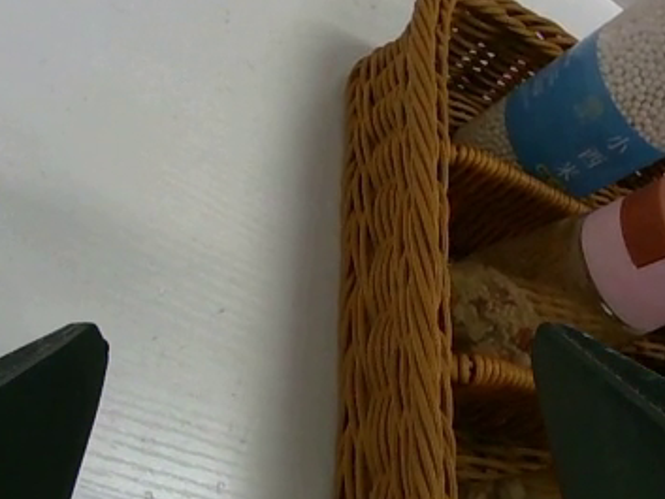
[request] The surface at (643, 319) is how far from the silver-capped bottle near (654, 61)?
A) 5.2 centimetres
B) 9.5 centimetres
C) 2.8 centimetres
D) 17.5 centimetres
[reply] B
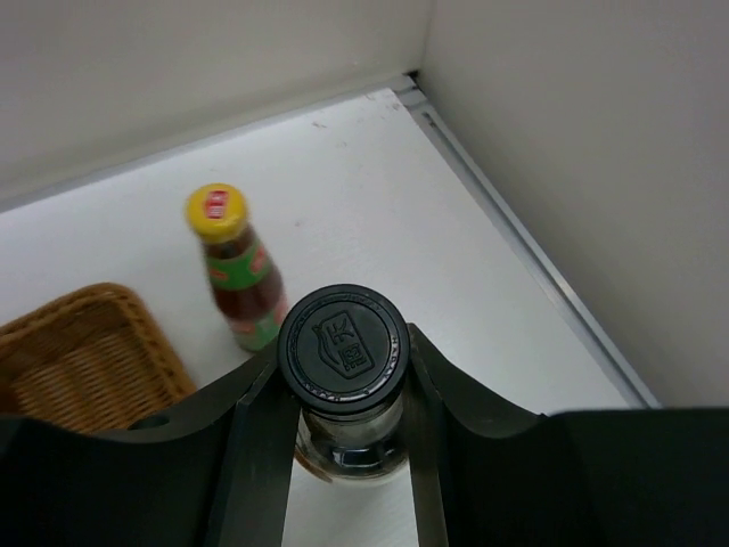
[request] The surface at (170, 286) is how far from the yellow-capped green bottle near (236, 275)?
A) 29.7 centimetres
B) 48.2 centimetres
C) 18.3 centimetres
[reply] C
